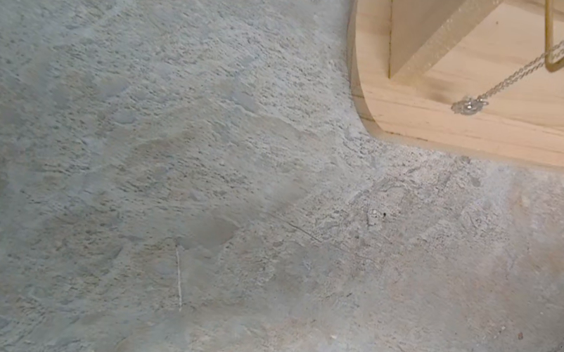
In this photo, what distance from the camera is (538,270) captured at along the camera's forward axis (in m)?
0.226

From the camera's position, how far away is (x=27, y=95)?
0.196 meters

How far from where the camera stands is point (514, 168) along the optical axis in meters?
0.235

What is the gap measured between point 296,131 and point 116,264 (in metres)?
0.085

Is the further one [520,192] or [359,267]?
[520,192]

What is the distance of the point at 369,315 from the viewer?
0.668 feet

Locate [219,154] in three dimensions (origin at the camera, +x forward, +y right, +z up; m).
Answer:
(0.206, -0.023, 0.007)

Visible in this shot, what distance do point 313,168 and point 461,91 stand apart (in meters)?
0.082

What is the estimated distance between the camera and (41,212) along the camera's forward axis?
0.189 metres

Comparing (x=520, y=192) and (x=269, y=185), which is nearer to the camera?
(x=269, y=185)

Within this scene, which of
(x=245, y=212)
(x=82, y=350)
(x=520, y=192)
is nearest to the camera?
(x=82, y=350)

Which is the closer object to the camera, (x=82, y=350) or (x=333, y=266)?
(x=82, y=350)

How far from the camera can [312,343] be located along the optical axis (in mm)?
197

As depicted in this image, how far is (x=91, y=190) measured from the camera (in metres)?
0.194

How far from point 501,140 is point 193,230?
15.2 centimetres

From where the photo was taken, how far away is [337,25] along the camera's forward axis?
0.229 m

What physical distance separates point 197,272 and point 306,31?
0.109m

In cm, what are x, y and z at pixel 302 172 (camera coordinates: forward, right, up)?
(21.1, 1.0, 0.1)

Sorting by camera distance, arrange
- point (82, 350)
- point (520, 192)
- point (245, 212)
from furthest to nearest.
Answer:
point (520, 192) > point (245, 212) > point (82, 350)

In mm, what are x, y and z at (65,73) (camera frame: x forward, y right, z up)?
(200, -74, 33)

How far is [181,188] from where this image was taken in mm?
200

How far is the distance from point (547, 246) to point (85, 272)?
21.4cm

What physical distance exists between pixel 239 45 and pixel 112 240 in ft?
0.292
